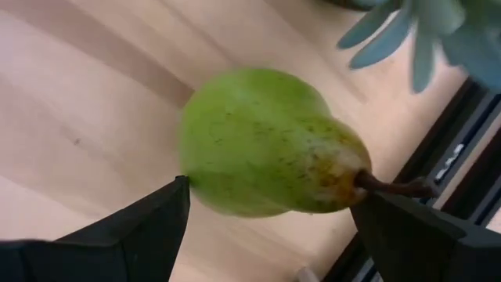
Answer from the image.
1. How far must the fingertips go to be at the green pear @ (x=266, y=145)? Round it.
0.03 m
